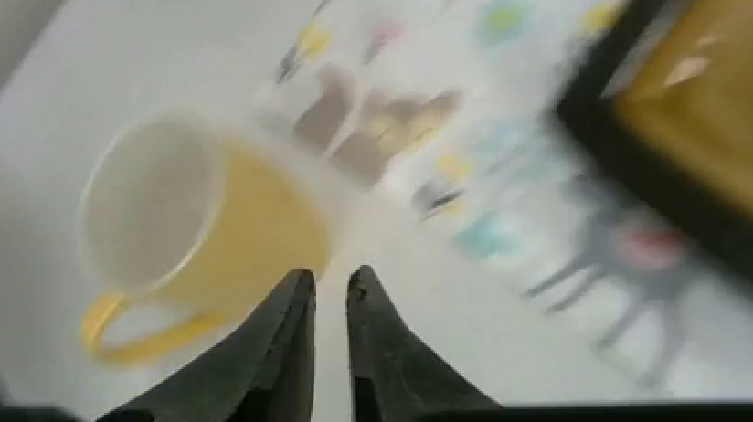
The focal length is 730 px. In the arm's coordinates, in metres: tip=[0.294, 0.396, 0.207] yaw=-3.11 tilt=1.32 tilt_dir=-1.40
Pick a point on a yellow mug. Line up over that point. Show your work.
Yellow mug: pixel (203, 240)
Going straight down, the gripper lands at: (553, 391)
Gap right in the image ≈ -0.098 m
Gap up in the image ≈ 0.049 m
Image right, in the arm's axes = (cos(yaw), sin(yaw)) = (cos(-3.11), sin(-3.11)) = (-1.000, -0.032)
Image up, in the arm's axes = (-sin(yaw), cos(yaw)) = (0.032, -1.000)
Move = gap right * image right + gap up * image up = -0.098 * (-1.000, -0.032) + 0.049 * (0.032, -1.000) = (0.100, -0.046) m
Goal = tip + move = (0.294, 0.396) + (0.100, -0.046) = (0.394, 0.350) m
Distance to move = sqrt(0.100^2 + (-0.046)^2) = 0.110 m
Lined up before moving (within 0.02 m)? 0.110 >= 0.02, so no
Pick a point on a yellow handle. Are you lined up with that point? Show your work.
Yellow handle: pixel (143, 346)
Going straight down, the gripper lands at: (553, 391)
Gap right in the image ≈ -0.218 m
Gap up in the image ≈ 0.039 m
Image right, in the arm's axes = (cos(yaw), sin(yaw)) = (cos(-3.11), sin(-3.11)) = (-1.000, -0.032)
Image up, in the arm's axes = (-sin(yaw), cos(yaw)) = (0.032, -1.000)
Move = gap right * image right + gap up * image up = -0.218 * (-1.000, -0.032) + 0.039 * (0.032, -1.000) = (0.219, -0.032) m
Goal = tip + move = (0.294, 0.396) + (0.219, -0.032) = (0.513, 0.364) m
Distance to move = sqrt(0.219^2 + (-0.032)^2) = 0.221 m
Lined up (within 0.02 m)? 0.221 >= 0.02, so no
